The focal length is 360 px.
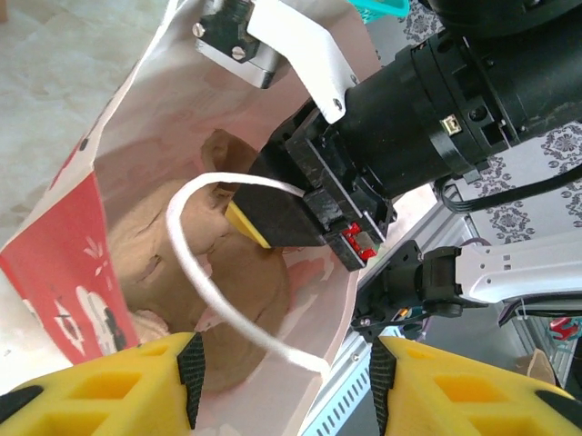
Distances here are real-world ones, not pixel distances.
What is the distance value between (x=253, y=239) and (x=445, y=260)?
346mm

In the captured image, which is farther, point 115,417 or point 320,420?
point 320,420

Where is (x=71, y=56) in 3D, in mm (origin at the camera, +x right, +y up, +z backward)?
(-218, 168, -362)

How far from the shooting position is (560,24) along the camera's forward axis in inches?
4.32

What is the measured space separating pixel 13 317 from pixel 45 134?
6.57 inches

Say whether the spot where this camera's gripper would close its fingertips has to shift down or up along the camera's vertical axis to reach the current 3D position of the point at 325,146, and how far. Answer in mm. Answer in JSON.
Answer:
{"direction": "up", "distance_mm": 64}

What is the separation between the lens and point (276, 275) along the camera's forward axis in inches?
8.53

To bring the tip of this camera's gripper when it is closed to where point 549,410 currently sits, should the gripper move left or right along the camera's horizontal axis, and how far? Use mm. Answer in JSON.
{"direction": "right", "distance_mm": 43}

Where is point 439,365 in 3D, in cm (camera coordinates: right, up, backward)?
(3.2, -3.0, -7.4)

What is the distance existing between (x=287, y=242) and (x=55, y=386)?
0.454 feet

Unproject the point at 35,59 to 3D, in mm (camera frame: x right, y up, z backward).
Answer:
(-241, 156, -342)

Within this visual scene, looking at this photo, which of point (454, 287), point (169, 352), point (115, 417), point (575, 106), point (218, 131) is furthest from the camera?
point (454, 287)

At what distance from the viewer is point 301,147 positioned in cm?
13.7

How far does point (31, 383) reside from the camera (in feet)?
0.216

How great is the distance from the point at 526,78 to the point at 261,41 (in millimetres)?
100

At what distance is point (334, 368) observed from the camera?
478 mm

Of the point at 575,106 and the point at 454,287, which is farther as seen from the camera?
the point at 454,287

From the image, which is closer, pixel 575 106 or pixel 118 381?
pixel 118 381

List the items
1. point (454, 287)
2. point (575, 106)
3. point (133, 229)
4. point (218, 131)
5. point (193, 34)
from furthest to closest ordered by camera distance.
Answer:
point (454, 287) > point (218, 131) > point (133, 229) > point (193, 34) > point (575, 106)

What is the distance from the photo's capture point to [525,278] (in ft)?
1.233

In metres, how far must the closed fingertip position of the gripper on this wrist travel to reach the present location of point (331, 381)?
0.421

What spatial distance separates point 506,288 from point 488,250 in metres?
0.049

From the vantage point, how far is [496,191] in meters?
0.700

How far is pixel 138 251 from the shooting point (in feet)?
0.613

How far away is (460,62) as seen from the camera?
12.8cm

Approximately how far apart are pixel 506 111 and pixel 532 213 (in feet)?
2.207

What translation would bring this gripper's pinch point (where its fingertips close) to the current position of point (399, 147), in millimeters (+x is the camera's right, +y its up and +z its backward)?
(47, 65, -55)
